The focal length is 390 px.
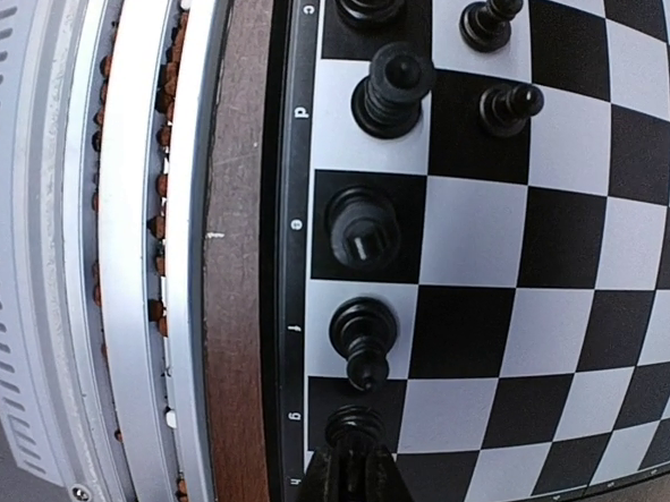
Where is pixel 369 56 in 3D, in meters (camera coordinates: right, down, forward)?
(0.009, -0.055, 0.099)

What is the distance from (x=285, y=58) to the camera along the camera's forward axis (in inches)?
3.92

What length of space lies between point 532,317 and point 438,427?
4.9 cm

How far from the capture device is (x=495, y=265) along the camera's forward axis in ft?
0.36

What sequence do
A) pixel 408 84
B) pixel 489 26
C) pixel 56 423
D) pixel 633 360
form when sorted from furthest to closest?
pixel 56 423 > pixel 633 360 > pixel 489 26 > pixel 408 84

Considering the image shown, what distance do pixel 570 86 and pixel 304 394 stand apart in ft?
0.43

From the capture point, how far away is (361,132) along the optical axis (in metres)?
0.10

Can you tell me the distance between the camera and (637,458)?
0.409ft

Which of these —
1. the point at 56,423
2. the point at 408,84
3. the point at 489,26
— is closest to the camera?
the point at 408,84

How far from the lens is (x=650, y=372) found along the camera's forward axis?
4.55 inches

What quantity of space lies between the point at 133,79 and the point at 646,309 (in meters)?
0.21

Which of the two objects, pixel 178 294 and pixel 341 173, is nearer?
pixel 341 173

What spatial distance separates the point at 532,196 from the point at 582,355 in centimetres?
6.1

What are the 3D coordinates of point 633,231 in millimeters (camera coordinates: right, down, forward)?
(103, -7, 105)

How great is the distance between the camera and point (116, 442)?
0.478 ft

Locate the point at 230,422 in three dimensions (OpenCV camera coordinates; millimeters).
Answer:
(-42, 68, 141)

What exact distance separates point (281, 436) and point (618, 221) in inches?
5.39

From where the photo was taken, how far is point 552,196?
10.4cm

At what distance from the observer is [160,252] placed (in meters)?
0.13

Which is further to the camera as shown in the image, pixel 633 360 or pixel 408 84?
pixel 633 360

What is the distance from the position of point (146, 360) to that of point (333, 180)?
102 millimetres

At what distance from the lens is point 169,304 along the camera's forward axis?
0.431ft

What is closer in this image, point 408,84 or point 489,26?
point 408,84
